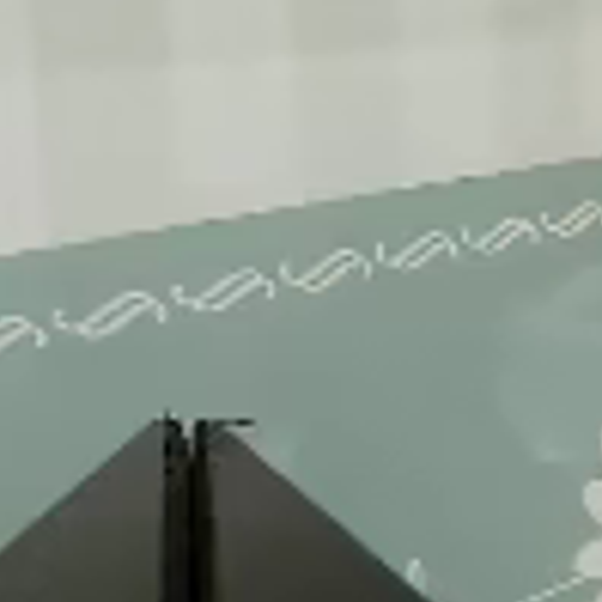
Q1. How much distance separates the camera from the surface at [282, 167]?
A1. It's roughly 0.377 m from the lens.

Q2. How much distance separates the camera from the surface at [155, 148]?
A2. It's roughly 0.351 m from the lens.

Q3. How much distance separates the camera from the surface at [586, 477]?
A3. It's roughly 0.465 m from the lens.

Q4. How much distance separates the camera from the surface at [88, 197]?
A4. It's roughly 0.339 m from the lens.

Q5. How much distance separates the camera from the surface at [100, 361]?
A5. It's roughly 0.345 m from the lens.

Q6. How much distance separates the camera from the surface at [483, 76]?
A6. It's roughly 0.424 m from the lens.

